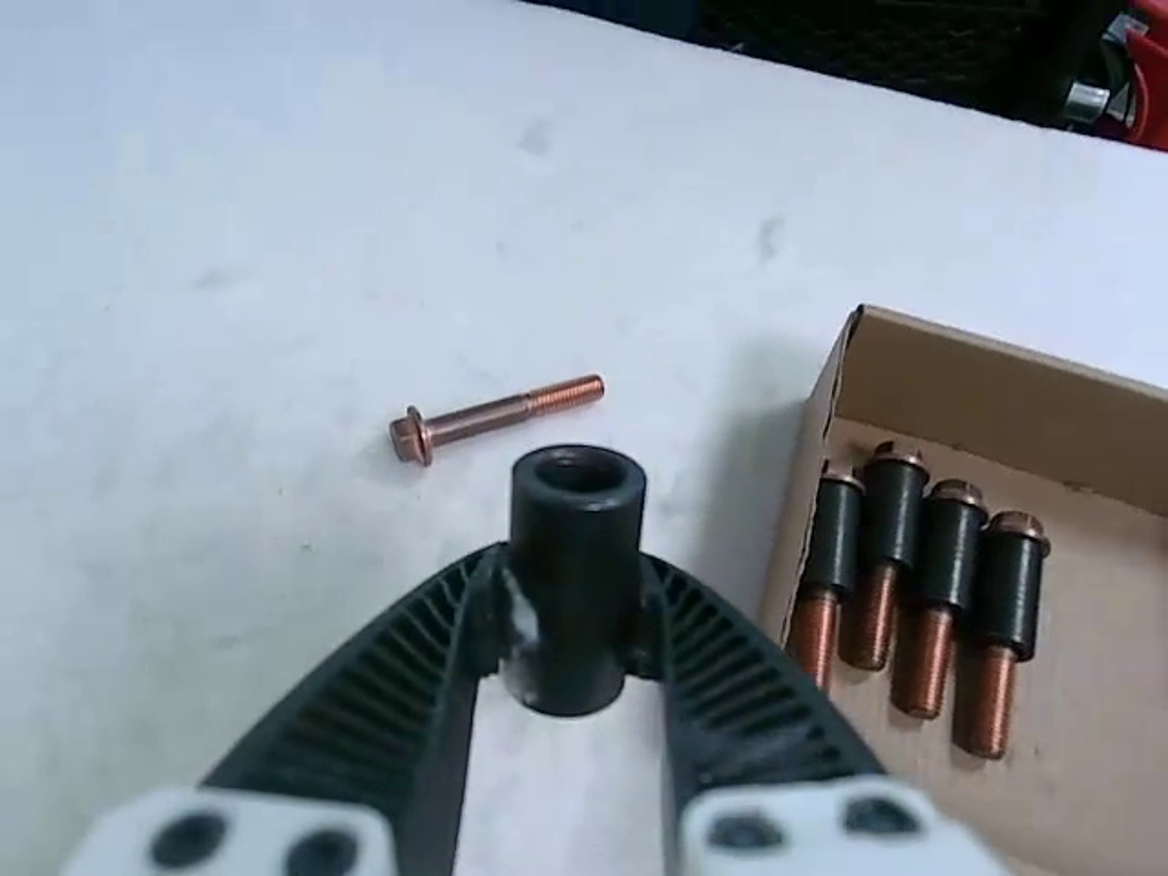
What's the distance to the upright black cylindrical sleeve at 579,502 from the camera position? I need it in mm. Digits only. 116
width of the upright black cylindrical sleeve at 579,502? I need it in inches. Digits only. 0.8
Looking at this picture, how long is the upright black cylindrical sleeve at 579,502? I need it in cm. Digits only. 4.3
